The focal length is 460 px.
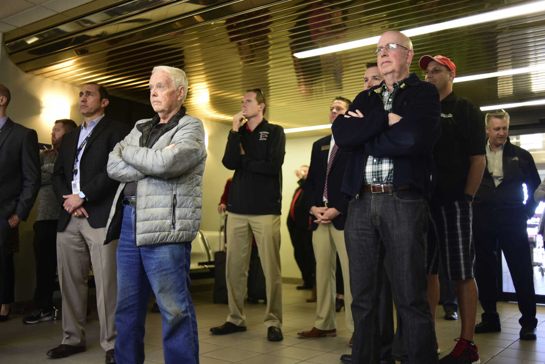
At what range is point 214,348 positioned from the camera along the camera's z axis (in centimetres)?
351

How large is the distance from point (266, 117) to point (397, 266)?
6.36 metres

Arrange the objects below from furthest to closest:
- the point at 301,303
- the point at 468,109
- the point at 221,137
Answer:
the point at 221,137 → the point at 301,303 → the point at 468,109

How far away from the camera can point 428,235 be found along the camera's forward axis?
3.03 metres

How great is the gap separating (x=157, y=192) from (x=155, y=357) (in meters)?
1.52

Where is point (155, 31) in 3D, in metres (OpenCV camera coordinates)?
(-1.15, -1.49, 4.54)

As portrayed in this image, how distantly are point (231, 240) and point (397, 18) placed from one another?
254 centimetres

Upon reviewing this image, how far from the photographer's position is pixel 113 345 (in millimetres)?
3105

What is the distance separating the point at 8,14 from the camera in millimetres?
4988

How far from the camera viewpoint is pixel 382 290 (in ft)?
9.83

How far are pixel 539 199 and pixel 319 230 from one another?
6.06 ft

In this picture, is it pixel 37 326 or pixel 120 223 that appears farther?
pixel 37 326

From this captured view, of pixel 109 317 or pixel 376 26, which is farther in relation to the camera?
pixel 376 26

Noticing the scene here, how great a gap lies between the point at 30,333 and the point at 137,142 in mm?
2557

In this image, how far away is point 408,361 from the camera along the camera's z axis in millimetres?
2578

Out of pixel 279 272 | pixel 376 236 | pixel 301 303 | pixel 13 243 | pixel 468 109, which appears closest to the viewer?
pixel 376 236

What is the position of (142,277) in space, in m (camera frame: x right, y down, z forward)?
(-0.67, 0.49, 2.39)

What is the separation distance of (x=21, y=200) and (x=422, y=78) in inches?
184

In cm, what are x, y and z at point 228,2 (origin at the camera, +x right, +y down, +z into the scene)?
(-38, -157, 402)

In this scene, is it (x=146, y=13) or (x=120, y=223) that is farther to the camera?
(x=146, y=13)

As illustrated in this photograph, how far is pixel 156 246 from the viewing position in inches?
88.7

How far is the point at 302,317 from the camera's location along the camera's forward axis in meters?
5.05

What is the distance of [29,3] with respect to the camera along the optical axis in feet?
15.6
